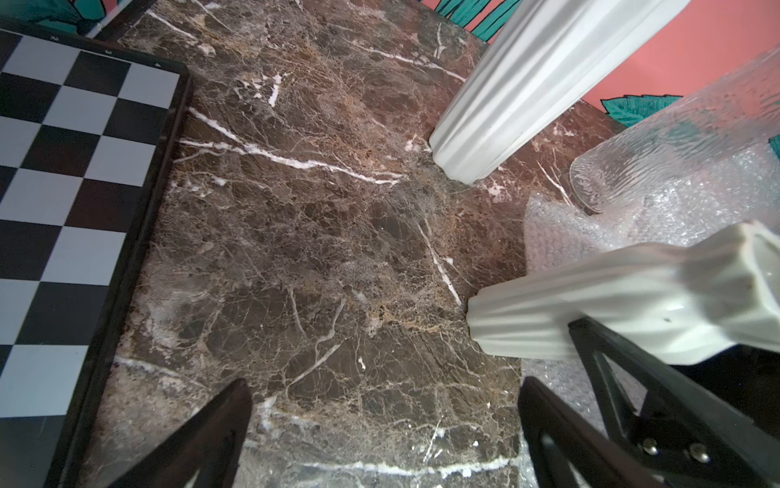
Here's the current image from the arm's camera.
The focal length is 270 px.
In a depth map coloured red for near and blue for far, would the short white ribbed vase at column 689, row 302 be redder than the tall white ribbed vase at column 562, row 41? Return JSON.
Answer: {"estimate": "yes"}
A hand sweeping in sideways from the right side of the frame would come level with which one first, the tall white ribbed vase at column 562, row 41 or the short white ribbed vase at column 689, row 302? Return JSON.
Answer: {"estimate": "the short white ribbed vase"}
Which would survive longer if the image were gradually cropped from the right: the short white ribbed vase at column 689, row 302 or the tall white ribbed vase at column 562, row 41? Return JSON.
Answer: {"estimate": "the tall white ribbed vase"}
If the gripper ignored the item closer to the image's top edge, which of the tall white ribbed vase at column 562, row 41 or the short white ribbed vase at column 689, row 302 would it pick? Return JSON.
Answer: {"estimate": "the short white ribbed vase"}
